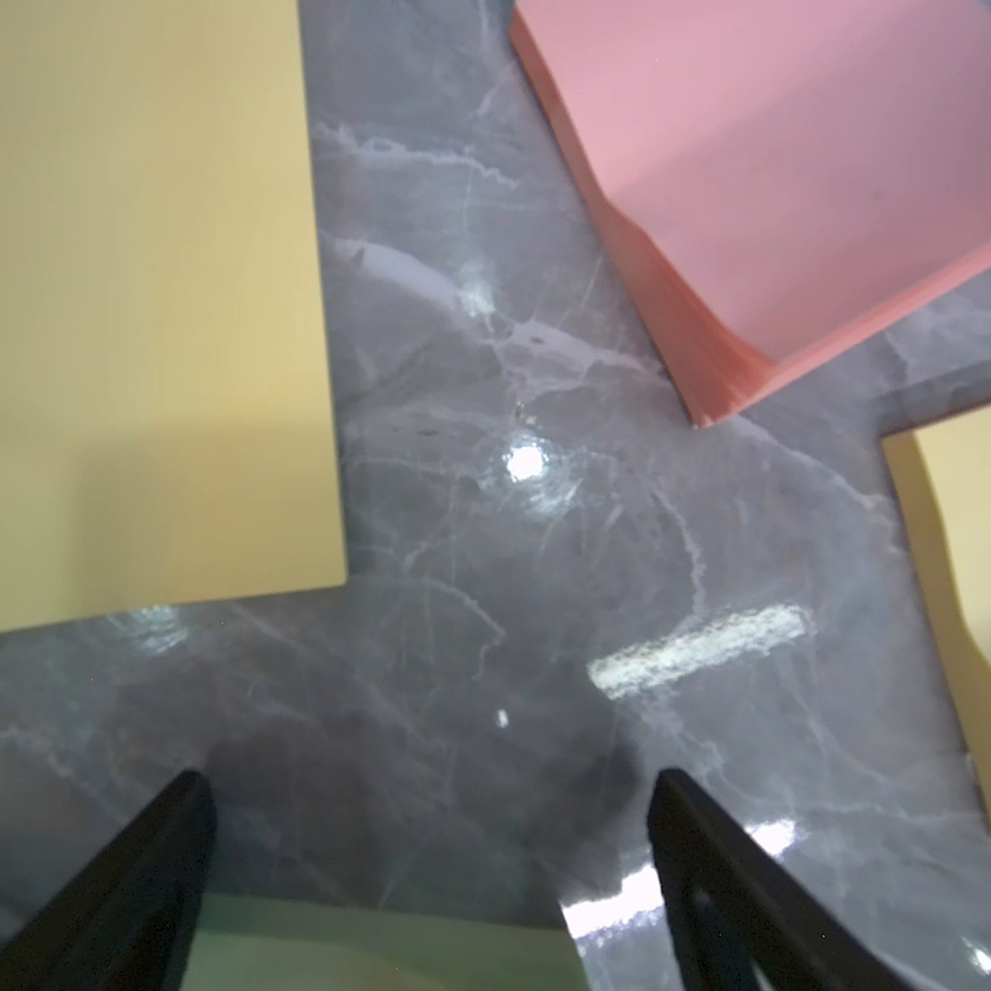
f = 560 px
How far should you strafe to line up with the curled pink sheet at (818, 156) (centimeters)? Leave out the unit. Count right as positive.
6.6
how far up or down should you move the gripper, in its own frame, to line up on the curled pink sheet at (818, 156) (centimeters)? Leave out the unit. Count up as positive.
9.2
how far ahead of the gripper tips is the curled pink sheet at (818, 156) along its axis
I need it in centimeters. Leave out the unit.
4.7
